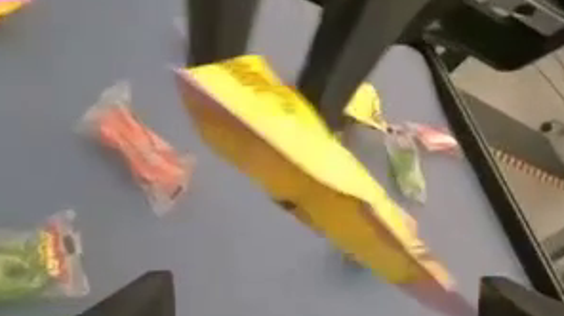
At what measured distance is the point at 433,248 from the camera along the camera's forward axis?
0.476 metres

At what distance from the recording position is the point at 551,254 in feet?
7.399

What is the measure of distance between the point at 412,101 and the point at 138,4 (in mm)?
302

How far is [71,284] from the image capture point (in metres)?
0.261

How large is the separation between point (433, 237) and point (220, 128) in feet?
1.326

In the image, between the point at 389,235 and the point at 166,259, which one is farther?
the point at 166,259

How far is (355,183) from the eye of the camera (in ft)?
0.367

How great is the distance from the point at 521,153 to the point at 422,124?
9.980 ft

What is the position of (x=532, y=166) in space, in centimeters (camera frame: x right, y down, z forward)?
(136.2, 5.0, 338.9)

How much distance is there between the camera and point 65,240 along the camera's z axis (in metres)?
0.269

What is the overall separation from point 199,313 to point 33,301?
0.080 metres

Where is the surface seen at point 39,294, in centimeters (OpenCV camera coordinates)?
(-10.0, 5.6, 24.9)

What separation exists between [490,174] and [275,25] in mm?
257

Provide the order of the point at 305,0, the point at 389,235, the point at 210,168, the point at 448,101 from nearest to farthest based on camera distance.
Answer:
the point at 389,235
the point at 210,168
the point at 305,0
the point at 448,101

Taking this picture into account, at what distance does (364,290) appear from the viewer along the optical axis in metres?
0.389

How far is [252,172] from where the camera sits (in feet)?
0.364

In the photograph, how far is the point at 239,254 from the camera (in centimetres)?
33.8

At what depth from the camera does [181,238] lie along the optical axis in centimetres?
31.9

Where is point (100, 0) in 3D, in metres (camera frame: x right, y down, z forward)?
(-0.116, -0.100, 0.396)

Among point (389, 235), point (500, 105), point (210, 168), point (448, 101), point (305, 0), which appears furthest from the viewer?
point (500, 105)

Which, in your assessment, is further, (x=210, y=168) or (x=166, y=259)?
(x=210, y=168)

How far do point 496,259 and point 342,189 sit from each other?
464 millimetres
